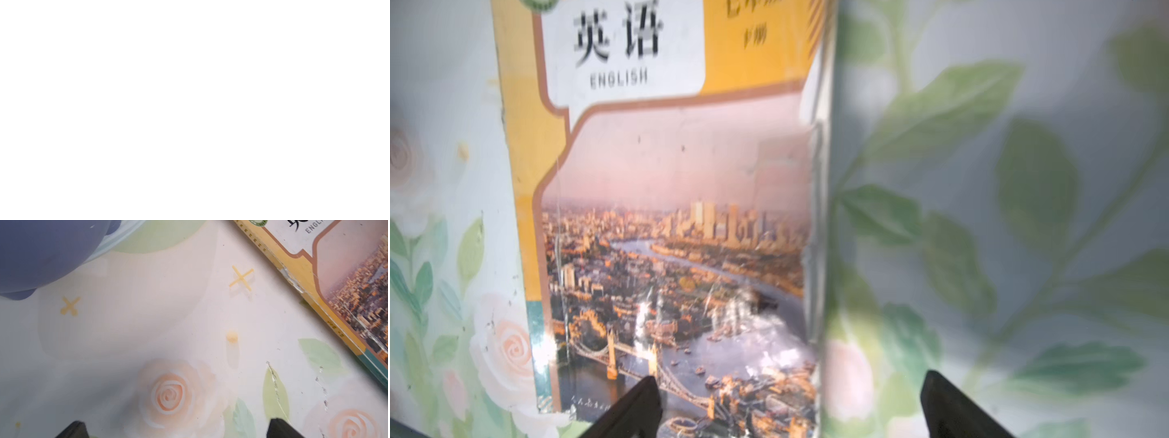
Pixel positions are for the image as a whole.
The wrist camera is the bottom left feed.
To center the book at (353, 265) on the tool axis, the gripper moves 7.3 inches right and 1.3 inches up.
